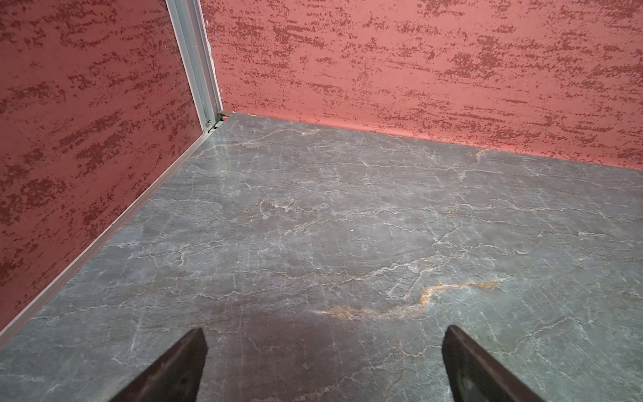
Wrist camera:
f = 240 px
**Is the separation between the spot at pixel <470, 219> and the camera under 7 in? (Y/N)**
N.

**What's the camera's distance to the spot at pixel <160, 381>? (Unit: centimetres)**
Around 7.0 cm.

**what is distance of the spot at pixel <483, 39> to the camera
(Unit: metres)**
Around 0.333 m.

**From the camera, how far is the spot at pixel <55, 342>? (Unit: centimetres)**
Around 17.2 cm.

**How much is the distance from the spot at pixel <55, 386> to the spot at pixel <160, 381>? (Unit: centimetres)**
Around 16.4 cm.

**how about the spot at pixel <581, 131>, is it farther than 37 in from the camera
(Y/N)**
N.

